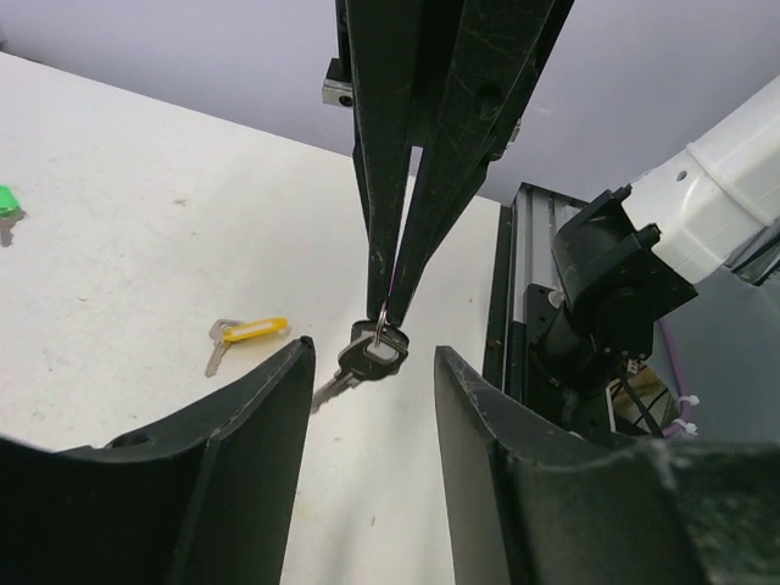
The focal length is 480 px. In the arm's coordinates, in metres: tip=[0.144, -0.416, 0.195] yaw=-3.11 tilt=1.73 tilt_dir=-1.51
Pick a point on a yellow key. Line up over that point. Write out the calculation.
Yellow key: pixel (241, 332)
Going straight down, the gripper lands at: (314, 565)
Error right in the picture ≈ -0.074 m
Error up in the picture ≈ 0.148 m
Picture right, in the arm's axes = (cos(yaw), sin(yaw)) = (cos(-3.11), sin(-3.11)) = (-1.000, -0.032)
Picture up, in the arm's axes = (-sin(yaw), cos(yaw)) = (0.032, -1.000)
Move = error right * picture right + error up * picture up = -0.074 * (-1.000, -0.032) + 0.148 * (0.032, -1.000) = (0.079, -0.146) m
Goal = tip + move = (0.144, -0.416) + (0.079, -0.146) = (0.223, -0.562) m
Length of the move = sqrt(0.079^2 + (-0.146)^2) = 0.166 m
Lined up already (within 0.02 m)? 0.166 >= 0.02, so no
